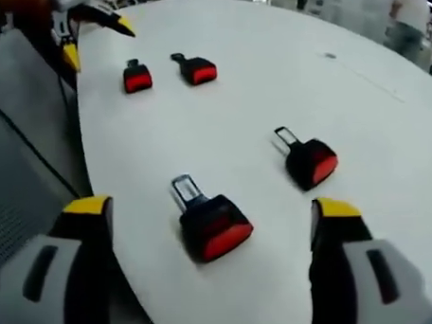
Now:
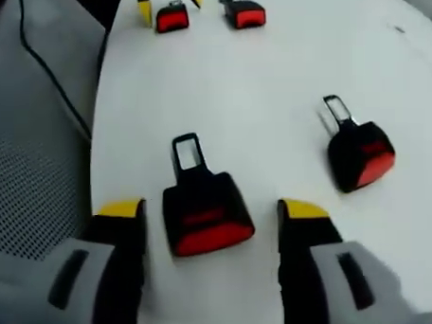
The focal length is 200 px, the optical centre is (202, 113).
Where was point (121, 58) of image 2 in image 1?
[97, 118]
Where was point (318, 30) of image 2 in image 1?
[260, 75]
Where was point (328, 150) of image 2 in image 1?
[285, 165]
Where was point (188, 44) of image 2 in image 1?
[155, 102]
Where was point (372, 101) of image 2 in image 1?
[313, 123]
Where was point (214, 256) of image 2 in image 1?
[229, 256]
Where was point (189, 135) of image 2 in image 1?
[183, 176]
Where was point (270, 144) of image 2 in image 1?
[242, 171]
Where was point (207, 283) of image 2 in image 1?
[231, 278]
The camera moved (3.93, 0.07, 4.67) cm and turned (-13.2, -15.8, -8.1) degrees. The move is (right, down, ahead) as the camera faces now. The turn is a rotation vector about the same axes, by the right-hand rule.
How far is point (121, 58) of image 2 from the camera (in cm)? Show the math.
Same point in image 1: (97, 118)
Lens distortion: too large to triangulate
Depth by eye ~ 26.7 cm
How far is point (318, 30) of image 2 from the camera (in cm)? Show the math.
Same point in image 1: (260, 75)
Lens distortion: too large to triangulate
Depth by eye ~ 25.4 cm
